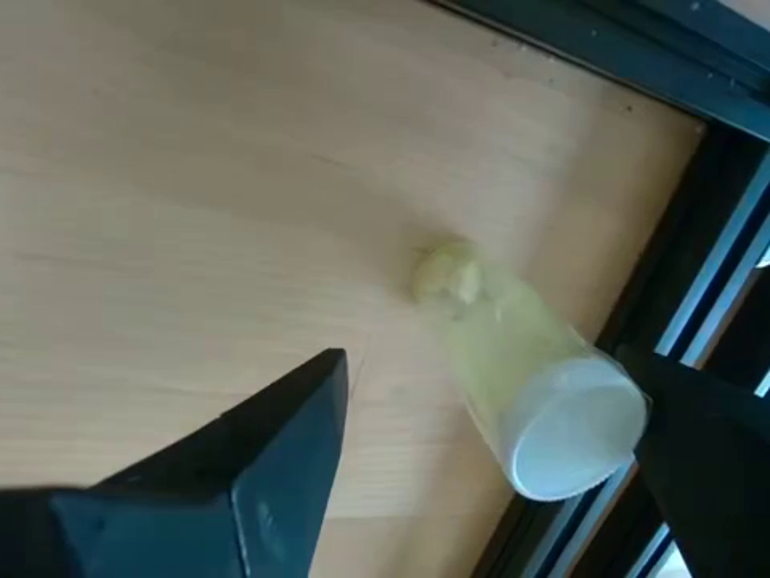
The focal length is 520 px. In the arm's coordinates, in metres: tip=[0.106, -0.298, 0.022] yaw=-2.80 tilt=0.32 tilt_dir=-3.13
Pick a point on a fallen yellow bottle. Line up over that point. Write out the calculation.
Fallen yellow bottle: at (525, 378)
Spot straight below the gripper: (483, 375)
Error right in the picture ≈ -0.001 m
Error up in the picture ≈ 0.013 m
Picture right, in the arm's axes = (cos(yaw), sin(yaw)) = (cos(-2.80), sin(-2.80)) = (-0.942, -0.335)
Picture up, in the arm's axes = (-sin(yaw), cos(yaw)) = (0.335, -0.942)
Move = error right · picture right + error up · picture up = -0.001 · (-0.942, -0.335) + 0.013 · (0.335, -0.942) = (0.005, -0.012) m
Goal = tip + move = (0.106, -0.298) + (0.005, -0.012) = (0.111, -0.310) m
Length of the move = √(0.005² + (-0.012)²) = 0.013 m
Lined up to begin with (within 0.02 m)? 0.013 < 0.02, so yes
